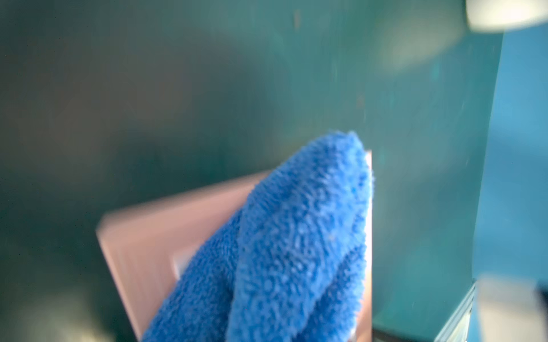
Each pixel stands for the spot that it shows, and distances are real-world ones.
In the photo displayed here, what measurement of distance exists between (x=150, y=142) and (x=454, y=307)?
1.849ft

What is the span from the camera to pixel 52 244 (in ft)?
0.225

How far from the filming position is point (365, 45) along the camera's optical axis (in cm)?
13.5

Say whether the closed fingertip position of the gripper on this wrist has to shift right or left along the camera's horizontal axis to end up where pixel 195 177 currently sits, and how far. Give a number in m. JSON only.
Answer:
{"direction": "left", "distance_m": 0.036}

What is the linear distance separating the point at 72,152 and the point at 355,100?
0.511 feet

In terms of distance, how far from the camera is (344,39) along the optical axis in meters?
0.125

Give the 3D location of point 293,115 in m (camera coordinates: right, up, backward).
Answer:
(0.013, 0.034, -0.114)

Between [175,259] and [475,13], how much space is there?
34.5 cm

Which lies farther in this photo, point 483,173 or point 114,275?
point 483,173

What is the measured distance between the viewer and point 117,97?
0.235 ft

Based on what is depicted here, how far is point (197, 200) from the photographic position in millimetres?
88

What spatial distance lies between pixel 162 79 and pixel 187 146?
1.05 inches

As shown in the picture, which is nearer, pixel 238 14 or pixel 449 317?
pixel 238 14

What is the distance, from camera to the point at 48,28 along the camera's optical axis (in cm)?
6.1

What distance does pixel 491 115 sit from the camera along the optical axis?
1.003 feet

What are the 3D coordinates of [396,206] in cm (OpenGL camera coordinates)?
(12.6, -2.8, -19.4)

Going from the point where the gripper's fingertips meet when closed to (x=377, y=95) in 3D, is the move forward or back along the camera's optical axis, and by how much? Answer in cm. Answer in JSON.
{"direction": "forward", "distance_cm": 5.6}

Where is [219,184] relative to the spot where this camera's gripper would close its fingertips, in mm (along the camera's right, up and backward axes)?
(-26, 47, -1)

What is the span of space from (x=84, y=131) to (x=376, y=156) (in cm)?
18.4

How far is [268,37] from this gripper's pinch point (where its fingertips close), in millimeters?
118

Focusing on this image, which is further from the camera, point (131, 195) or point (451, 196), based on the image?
point (451, 196)

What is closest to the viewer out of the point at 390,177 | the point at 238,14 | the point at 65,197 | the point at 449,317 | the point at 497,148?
the point at 65,197

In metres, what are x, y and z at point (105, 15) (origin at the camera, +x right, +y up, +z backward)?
(-0.058, 0.053, -0.067)

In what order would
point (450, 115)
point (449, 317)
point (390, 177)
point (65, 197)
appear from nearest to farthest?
1. point (65, 197)
2. point (390, 177)
3. point (450, 115)
4. point (449, 317)

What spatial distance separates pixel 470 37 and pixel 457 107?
0.072 meters

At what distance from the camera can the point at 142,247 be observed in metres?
0.078

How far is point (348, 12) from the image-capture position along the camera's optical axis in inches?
4.83
